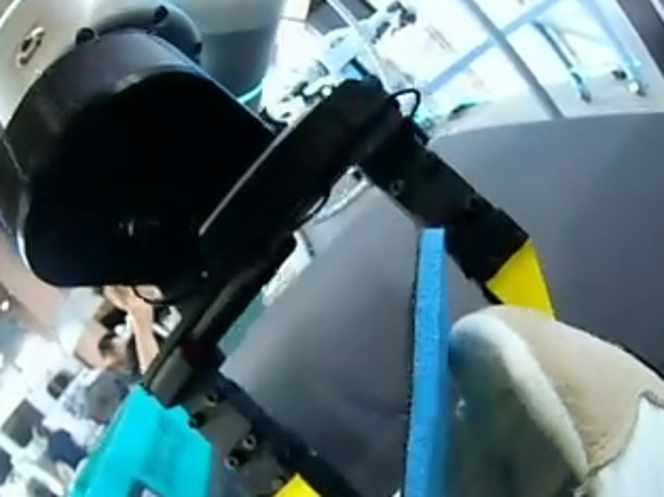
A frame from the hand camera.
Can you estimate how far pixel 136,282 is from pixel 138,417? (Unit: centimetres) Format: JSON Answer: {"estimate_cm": 46.9}
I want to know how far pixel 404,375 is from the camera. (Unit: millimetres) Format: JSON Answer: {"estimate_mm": 339}
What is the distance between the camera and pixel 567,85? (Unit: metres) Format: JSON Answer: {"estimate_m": 2.882}
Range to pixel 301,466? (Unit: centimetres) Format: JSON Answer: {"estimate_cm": 14.0}
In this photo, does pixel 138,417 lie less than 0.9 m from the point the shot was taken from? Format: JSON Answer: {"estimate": true}
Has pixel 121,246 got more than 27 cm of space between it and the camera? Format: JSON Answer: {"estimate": false}
